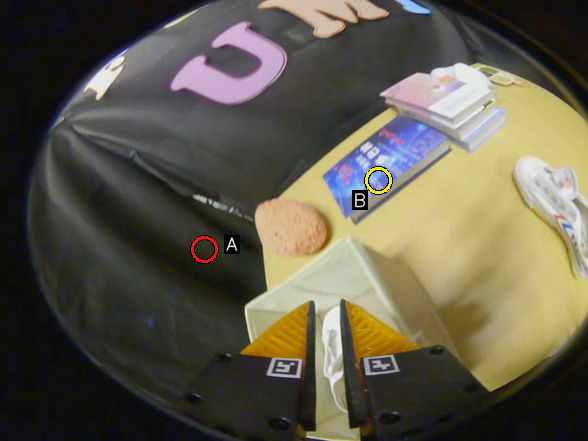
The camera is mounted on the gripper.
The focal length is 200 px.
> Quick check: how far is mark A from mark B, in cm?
52.7 centimetres
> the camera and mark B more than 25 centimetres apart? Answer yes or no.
Yes
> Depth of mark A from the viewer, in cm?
57.8 centimetres
